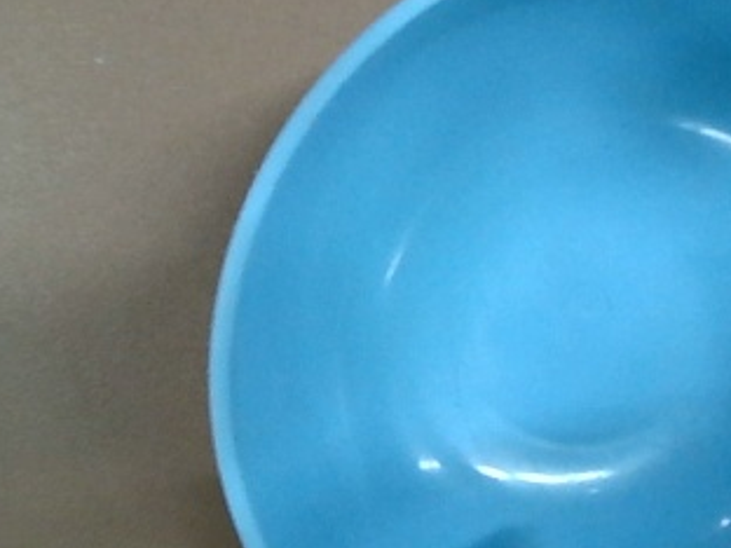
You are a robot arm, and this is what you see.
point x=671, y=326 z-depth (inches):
7
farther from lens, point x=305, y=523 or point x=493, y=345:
point x=493, y=345
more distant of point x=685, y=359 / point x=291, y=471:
point x=685, y=359
